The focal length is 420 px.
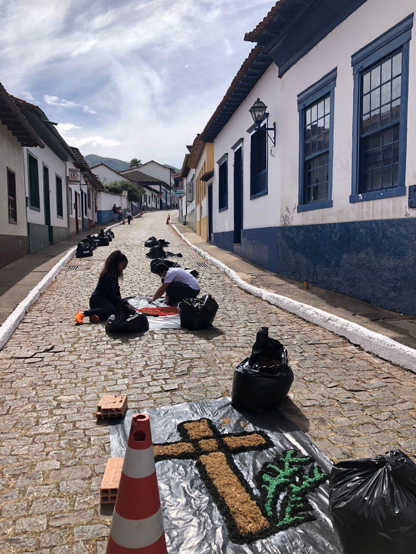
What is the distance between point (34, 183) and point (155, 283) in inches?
323

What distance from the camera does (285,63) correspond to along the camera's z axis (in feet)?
31.5

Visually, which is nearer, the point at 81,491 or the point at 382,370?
the point at 81,491

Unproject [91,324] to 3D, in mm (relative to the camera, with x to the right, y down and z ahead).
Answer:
(-1815, 742, 6504)

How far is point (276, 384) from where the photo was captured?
3496 millimetres

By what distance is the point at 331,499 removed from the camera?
2084 mm

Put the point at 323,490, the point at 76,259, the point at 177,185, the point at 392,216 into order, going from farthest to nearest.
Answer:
the point at 177,185 > the point at 76,259 > the point at 392,216 > the point at 323,490

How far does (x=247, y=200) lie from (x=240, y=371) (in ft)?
32.9

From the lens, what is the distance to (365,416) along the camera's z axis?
11.2 ft

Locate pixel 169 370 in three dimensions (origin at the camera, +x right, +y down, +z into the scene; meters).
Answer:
(-0.42, 1.02, 4.55)

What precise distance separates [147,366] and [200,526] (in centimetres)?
258

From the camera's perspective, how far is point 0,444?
9.93 feet

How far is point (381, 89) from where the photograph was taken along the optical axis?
639 cm

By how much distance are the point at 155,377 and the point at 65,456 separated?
5.05 ft

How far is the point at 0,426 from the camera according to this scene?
329cm

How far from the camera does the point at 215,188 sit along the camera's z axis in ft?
62.1

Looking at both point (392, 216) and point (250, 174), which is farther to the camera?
point (250, 174)

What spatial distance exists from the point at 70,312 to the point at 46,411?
12.9 feet

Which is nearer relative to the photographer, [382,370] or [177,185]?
[382,370]

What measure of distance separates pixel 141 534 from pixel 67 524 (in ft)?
2.11

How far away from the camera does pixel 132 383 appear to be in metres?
4.18

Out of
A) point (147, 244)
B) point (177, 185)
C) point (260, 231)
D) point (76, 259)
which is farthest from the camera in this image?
point (177, 185)

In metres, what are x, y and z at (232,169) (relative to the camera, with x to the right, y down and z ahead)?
(0.90, -3.90, 15.19)
